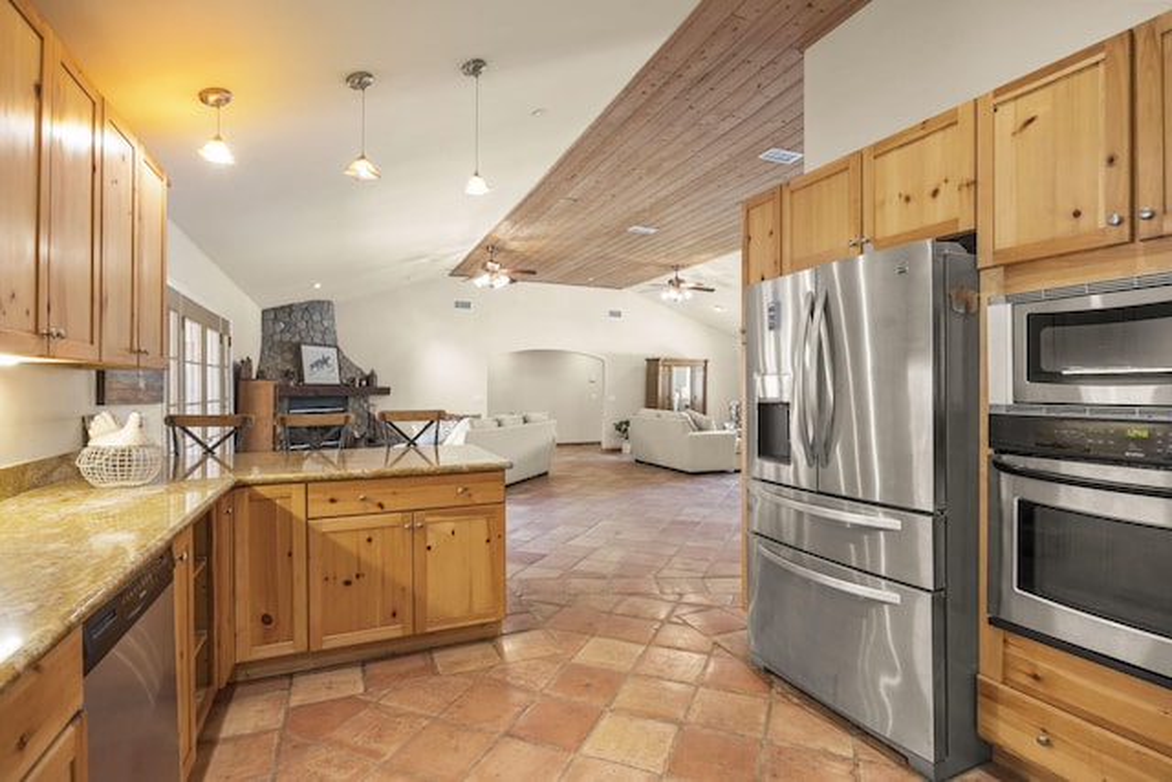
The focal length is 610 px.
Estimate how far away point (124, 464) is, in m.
2.301
